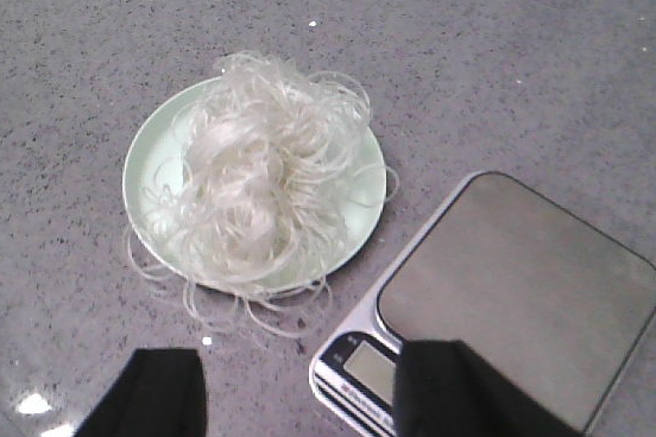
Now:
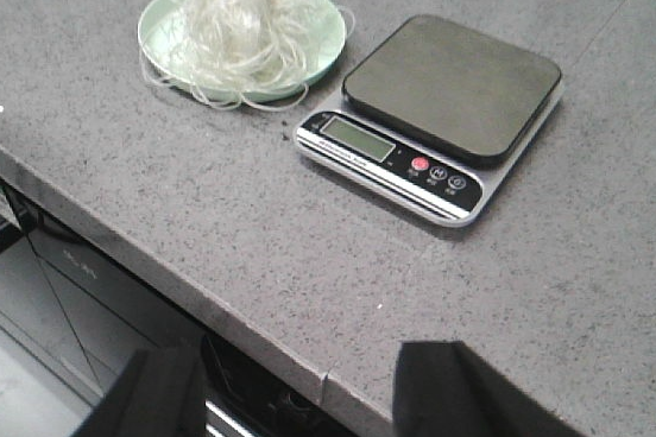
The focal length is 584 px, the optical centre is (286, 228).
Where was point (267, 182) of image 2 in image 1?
[275, 430]
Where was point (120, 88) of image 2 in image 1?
[101, 258]
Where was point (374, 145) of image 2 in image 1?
hidden
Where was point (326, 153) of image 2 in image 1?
[349, 408]
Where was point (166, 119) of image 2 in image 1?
[156, 313]
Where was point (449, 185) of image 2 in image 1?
out of view
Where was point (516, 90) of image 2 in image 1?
[602, 322]
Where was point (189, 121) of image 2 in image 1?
[183, 318]
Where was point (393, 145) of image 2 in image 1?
hidden
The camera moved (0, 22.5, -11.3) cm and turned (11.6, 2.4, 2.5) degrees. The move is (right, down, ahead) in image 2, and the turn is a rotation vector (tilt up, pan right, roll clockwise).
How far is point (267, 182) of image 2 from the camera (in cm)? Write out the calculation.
Match in image 1: (275, 430)
Lens distortion: small
Without the rotation = (275, 430) rotated by (-11.6, -2.4, -2.5) degrees = (261, 576)
Shift in y = 576 - 182 = 394 px
Pixels from centre = 576 - 228 = 348 px
Depth = (focal length * move down - pixels from centre * move ahead) / shift = (584 * 22.5 - 348 * (-11.3)) / 394 = (13140 - (-3932.4)) / 394 = 17072.4 / 394 = 43.3 cm
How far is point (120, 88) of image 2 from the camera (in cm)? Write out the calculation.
Match in image 1: (101, 258)
Lens distortion: small
Without the rotation = (101, 258) rotated by (-11.6, -2.4, -2.5) degrees = (71, 390)
Shift in y = 390 - 88 = 302 px
Pixels from centre = 390 - 228 = 162 px
Depth = (focal length * move down - pixels from centre * move ahead) / shift = (584 * 22.5 - 162 * (-11.3)) / 302 = (13140 - (-1830.6)) / 302 = 14970.6 / 302 = 49.6 cm
